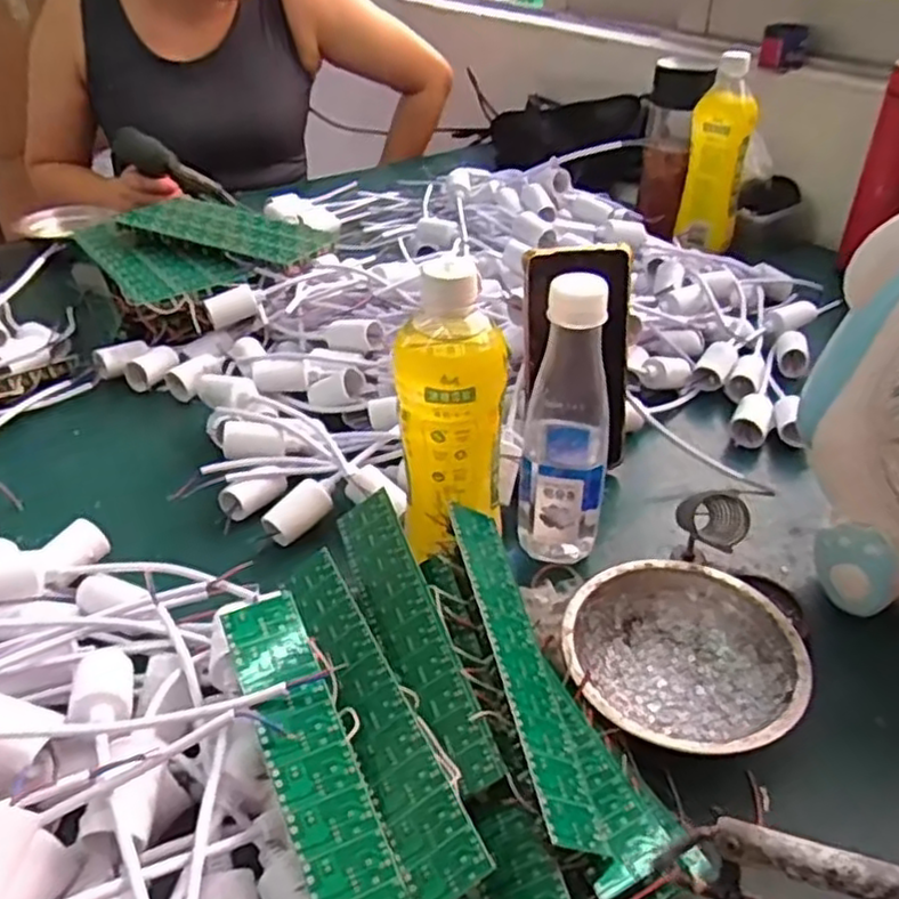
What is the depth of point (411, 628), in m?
0.411
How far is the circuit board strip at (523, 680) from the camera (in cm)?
39.1
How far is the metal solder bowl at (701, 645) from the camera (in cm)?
43.3
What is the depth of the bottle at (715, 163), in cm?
90.0
